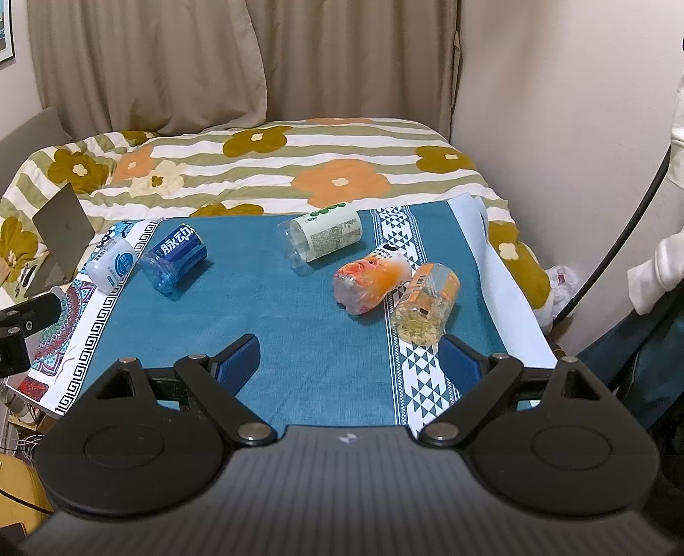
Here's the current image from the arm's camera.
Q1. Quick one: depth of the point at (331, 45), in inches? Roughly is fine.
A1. Roughly 48 inches.

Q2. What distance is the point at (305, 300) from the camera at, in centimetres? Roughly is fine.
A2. Roughly 40 centimetres.

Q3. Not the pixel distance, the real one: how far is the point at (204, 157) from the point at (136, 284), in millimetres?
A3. Roughly 849 millimetres.

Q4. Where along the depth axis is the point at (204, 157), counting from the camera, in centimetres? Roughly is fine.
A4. Roughly 110 centimetres.

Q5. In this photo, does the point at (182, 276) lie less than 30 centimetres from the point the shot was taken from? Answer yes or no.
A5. No.

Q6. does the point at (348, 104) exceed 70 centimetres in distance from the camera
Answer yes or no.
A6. Yes.

